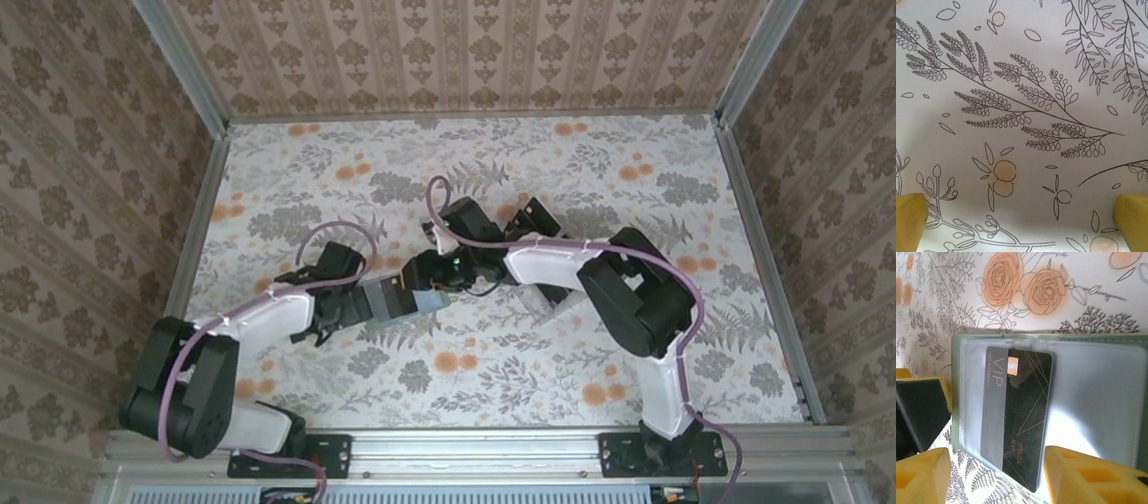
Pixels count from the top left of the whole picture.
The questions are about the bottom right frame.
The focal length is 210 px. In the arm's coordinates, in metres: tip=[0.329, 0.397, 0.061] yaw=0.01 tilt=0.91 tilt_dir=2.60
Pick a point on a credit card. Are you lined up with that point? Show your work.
Credit card: pixel (1027, 409)
Spot straight below the gripper: (1048, 436)
Error right in the picture ≈ -0.015 m
Error up in the picture ≈ 0.014 m
Picture right, in the arm's axes = (cos(yaw), sin(yaw)) = (cos(0.01), sin(0.01)) = (1.000, 0.010)
Picture up, in the arm's axes = (-sin(yaw), cos(yaw)) = (-0.010, 1.000)
Move = error right * picture right + error up * picture up = -0.015 * (1.000, 0.010) + 0.014 * (-0.010, 1.000) = (-0.015, 0.014) m
Target = tip + move = (0.329, 0.397) + (-0.015, 0.014) = (0.314, 0.411) m
Distance to move = sqrt((-0.015)^2 + 0.014^2) = 0.021 m
Lined up (within 0.02 m)? 0.021 >= 0.02, so no
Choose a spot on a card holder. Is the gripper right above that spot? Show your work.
Card holder: pixel (1098, 399)
Spot straight below the gripper: (1048, 436)
Error right in the picture ≈ 0.028 m
Error up in the picture ≈ 0.024 m
Picture right, in the arm's axes = (cos(yaw), sin(yaw)) = (cos(0.01), sin(0.01)) = (1.000, 0.010)
Picture up, in the arm's axes = (-sin(yaw), cos(yaw)) = (-0.010, 1.000)
Move = error right * picture right + error up * picture up = 0.028 * (1.000, 0.010) + 0.024 * (-0.010, 1.000) = (0.028, 0.024) m
Target = tip + move = (0.329, 0.397) + (0.028, 0.024) = (0.357, 0.421) m
Distance to move = sqrt(0.028^2 + 0.024^2) = 0.037 m
Lined up (within 0.02 m)? 0.037 >= 0.02, so no
